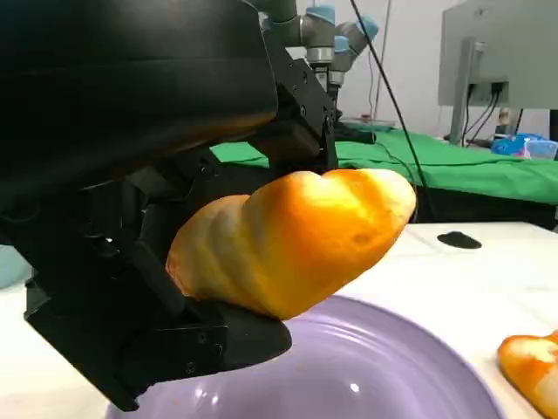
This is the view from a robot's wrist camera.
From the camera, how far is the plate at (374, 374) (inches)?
around 8.9 in
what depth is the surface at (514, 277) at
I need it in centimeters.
around 38.6 cm
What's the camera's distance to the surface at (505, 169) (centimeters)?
around 57.7 cm
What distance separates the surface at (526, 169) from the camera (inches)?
around 22.7 in
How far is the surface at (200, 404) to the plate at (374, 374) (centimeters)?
around 11.2 cm
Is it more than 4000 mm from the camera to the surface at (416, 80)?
no
